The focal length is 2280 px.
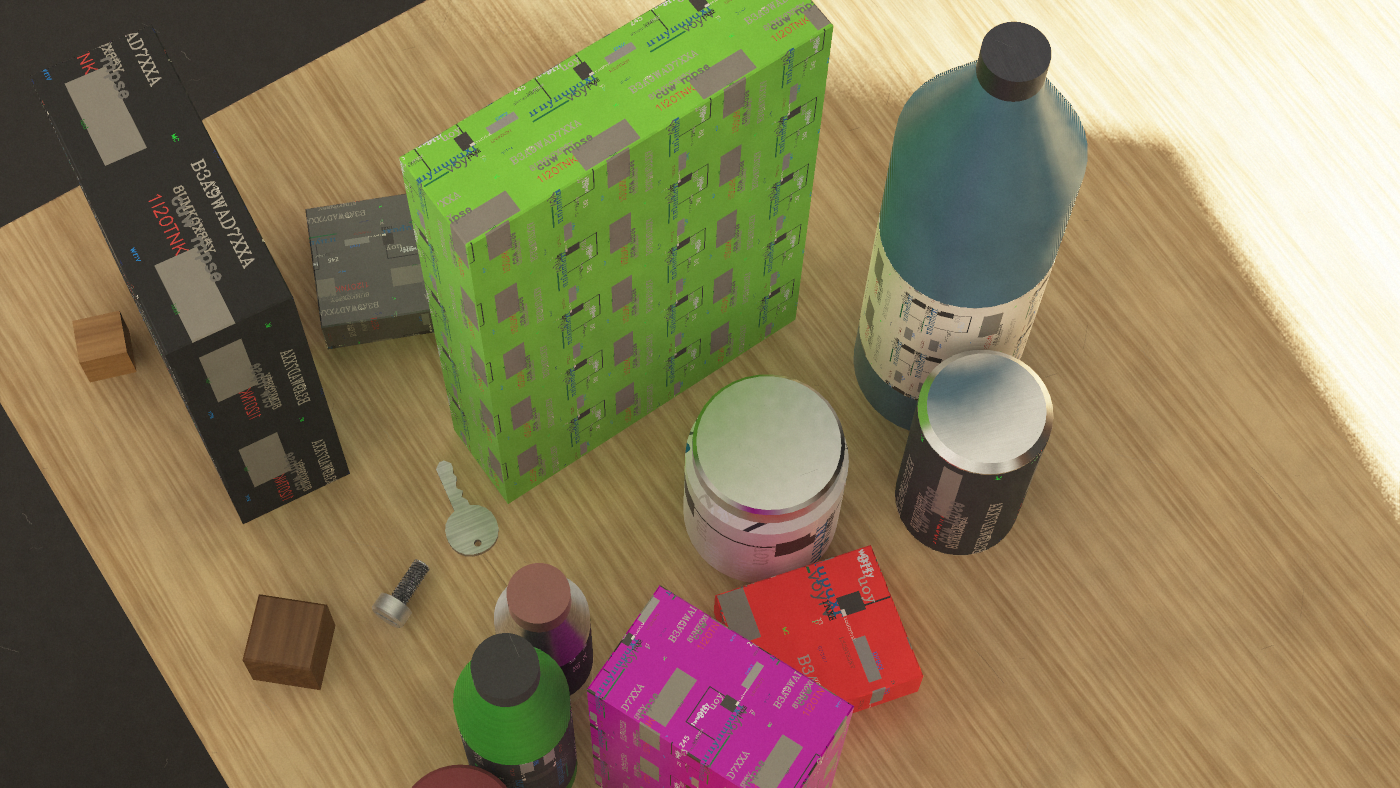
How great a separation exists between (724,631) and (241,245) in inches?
10.97

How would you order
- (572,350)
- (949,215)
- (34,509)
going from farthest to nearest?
1. (34,509)
2. (572,350)
3. (949,215)

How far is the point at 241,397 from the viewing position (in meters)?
1.080

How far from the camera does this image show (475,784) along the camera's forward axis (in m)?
1.048

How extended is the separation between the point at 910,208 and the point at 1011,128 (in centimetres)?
7.2

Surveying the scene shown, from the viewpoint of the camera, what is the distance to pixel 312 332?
124.9 cm

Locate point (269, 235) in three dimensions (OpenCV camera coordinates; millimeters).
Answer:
(-240, -88, 1273)

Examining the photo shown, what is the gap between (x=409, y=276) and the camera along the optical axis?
4.044 ft

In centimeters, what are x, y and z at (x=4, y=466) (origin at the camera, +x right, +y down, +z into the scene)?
(-58.4, 6.1, 191.8)

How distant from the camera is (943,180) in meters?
1.012

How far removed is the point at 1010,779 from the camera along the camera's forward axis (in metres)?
1.154

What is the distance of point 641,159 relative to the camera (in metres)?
0.979

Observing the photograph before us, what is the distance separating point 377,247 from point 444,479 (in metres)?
0.134

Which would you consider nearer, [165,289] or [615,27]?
[165,289]

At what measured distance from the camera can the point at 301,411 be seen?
1.123 metres

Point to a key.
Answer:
[466, 519]

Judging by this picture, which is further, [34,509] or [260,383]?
[34,509]

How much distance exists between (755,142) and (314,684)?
0.362 meters

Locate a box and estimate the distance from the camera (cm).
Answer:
(367, 272), 123.3 cm
